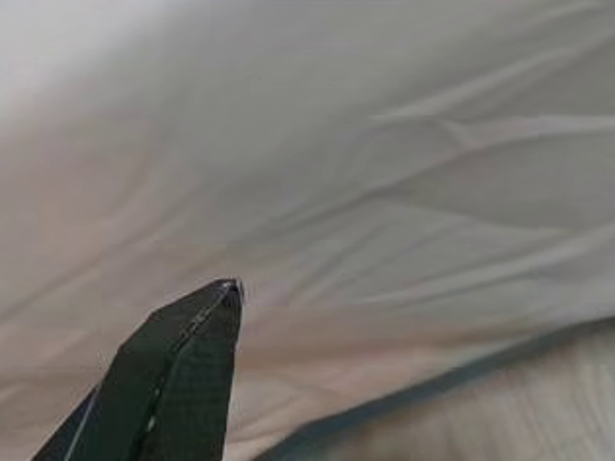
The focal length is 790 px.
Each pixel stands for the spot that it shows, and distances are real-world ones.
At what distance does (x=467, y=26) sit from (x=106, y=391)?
0.101 m

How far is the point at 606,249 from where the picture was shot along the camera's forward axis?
24.8cm

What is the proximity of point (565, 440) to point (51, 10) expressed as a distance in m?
0.472

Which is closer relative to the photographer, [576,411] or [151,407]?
[151,407]

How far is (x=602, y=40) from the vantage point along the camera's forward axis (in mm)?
162

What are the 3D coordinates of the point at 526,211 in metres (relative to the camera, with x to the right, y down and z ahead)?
(0.060, -0.005, 0.210)

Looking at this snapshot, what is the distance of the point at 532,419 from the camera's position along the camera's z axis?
20.90 inches

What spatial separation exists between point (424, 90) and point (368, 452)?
1.462 ft

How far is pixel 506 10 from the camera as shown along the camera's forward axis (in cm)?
15.0

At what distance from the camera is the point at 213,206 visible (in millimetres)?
179

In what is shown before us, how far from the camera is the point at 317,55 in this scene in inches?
5.88

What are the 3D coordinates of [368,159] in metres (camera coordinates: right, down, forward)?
(0.014, -0.016, 0.175)

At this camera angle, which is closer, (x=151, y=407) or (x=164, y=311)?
(x=151, y=407)

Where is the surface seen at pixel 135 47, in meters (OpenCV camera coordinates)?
(-0.030, -0.033, 0.145)

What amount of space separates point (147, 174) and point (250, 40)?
0.040 metres

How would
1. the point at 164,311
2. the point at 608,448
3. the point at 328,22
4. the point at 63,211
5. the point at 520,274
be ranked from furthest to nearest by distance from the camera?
1. the point at 608,448
2. the point at 520,274
3. the point at 63,211
4. the point at 328,22
5. the point at 164,311

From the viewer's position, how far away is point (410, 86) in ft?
0.530

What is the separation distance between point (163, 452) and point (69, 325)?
0.124 metres

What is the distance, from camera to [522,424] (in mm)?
532

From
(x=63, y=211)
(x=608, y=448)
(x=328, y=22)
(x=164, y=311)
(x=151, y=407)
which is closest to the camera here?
(x=151, y=407)

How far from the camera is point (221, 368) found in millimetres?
105

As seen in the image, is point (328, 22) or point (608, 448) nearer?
point (328, 22)

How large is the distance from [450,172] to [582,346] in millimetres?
389
